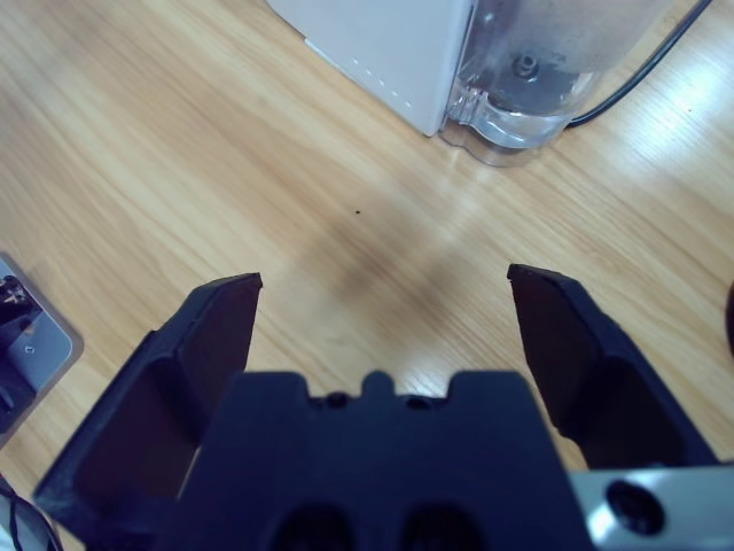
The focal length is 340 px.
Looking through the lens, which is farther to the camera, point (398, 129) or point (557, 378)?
point (398, 129)

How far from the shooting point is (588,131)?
9.63 inches

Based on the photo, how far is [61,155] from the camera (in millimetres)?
253

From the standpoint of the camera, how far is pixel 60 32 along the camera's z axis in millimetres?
268

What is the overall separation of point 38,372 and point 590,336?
0.316 meters

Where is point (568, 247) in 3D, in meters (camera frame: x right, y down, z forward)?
(0.132, -0.031, 0.234)

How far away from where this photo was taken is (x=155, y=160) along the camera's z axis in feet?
0.820

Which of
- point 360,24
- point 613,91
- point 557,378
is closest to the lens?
point 557,378

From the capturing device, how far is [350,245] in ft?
0.782

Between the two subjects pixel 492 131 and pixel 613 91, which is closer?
pixel 492 131

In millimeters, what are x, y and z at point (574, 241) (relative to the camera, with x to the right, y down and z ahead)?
(136, -35, 235)

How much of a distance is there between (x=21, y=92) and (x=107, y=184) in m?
0.125

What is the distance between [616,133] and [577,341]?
0.241 m

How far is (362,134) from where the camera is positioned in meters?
0.249

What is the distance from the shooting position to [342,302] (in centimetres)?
23.3

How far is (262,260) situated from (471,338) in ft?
0.505

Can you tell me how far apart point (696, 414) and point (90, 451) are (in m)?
0.309

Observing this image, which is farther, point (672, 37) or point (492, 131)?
point (672, 37)

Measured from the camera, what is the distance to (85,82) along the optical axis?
0.261m

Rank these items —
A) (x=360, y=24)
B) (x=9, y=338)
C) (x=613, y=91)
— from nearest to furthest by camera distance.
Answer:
1. (x=360, y=24)
2. (x=9, y=338)
3. (x=613, y=91)

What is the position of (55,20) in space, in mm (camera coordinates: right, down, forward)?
(-274, -232, 270)

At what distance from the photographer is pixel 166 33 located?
264 mm

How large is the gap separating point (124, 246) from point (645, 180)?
373mm
